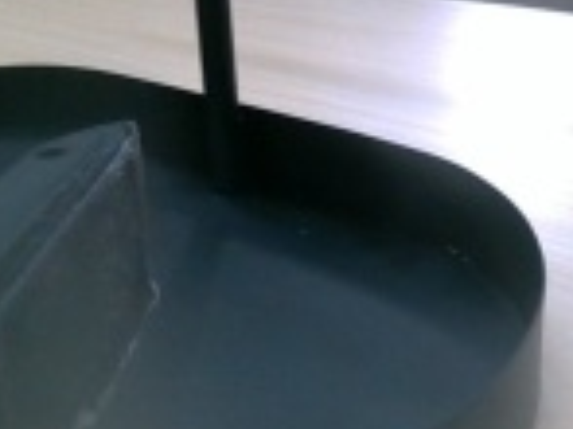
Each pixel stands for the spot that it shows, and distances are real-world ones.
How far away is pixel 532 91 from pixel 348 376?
0.235 meters

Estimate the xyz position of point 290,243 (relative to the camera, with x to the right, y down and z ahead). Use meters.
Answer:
(0.002, 0.009, 0.276)

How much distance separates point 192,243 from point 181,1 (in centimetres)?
38.7

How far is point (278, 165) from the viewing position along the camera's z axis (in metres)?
0.300

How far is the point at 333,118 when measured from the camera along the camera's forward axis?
38.4cm

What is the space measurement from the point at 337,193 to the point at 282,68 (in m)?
0.188

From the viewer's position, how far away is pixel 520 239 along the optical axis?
0.218 metres

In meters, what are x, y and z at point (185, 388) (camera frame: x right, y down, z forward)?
(-0.023, 0.041, 0.218)

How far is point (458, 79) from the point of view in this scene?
42.4 centimetres

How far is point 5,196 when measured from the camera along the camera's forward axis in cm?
8.7

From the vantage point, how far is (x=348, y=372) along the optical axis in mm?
217

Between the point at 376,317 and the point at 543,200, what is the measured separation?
0.099m

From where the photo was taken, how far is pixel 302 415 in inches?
8.05

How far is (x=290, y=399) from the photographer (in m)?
0.210

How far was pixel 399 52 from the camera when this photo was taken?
0.473 m

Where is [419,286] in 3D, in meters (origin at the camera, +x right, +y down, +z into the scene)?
(0.039, 0.021, 0.247)

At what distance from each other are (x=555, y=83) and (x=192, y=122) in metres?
0.192

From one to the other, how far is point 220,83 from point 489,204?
106 mm
